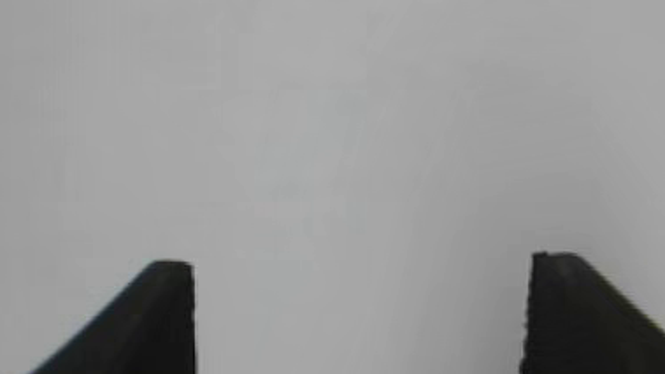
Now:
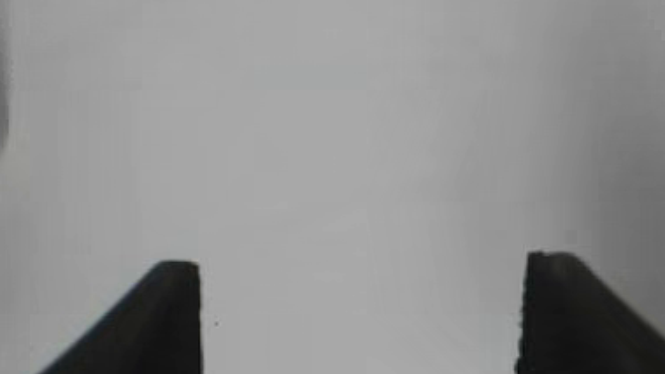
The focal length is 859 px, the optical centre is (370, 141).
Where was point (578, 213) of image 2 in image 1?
[482, 208]
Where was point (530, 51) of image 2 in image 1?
[447, 82]
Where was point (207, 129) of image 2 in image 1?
[154, 131]
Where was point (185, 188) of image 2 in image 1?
[125, 179]
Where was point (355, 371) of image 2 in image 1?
[266, 340]
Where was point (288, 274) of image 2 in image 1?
[213, 254]
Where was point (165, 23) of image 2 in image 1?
[130, 49]
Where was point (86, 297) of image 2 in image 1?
[12, 271]
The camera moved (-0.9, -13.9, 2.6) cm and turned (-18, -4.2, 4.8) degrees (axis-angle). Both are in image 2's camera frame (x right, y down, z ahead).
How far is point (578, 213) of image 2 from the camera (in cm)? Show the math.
Same point in image 1: (482, 208)
Lens distortion: small
Corrected for the turn = (482, 208) rotated by (18, 4.2, -4.8) degrees = (545, -80)
Shift in y = -80 - 213 = -293 px
Pixels from centre = -80 - 141 = -221 px
Depth = (focal length · move down - pixels from centre · move ahead) / shift = (859 · (-13.9) - (-221) · 2.6) / (-293) = (-11940.1 - (-574.6)) / (-293) = -11365.5 / (-293) = 38.8 cm
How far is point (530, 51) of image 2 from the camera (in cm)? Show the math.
Same point in image 1: (447, 82)
Lens distortion: small
Corrected for the turn = (447, 82) rotated by (18, 4.2, -4.8) degrees = (502, -217)
Shift in y = -217 - 51 = -268 px
Pixels from centre = -217 - 141 = -358 px
Depth = (focal length · move down - pixels from centre · move ahead) / shift = (859 · (-13.9) - (-358) · 2.6) / (-268) = (-11940.1 - (-930.8)) / (-268) = -11009.3 / (-268) = 41.1 cm
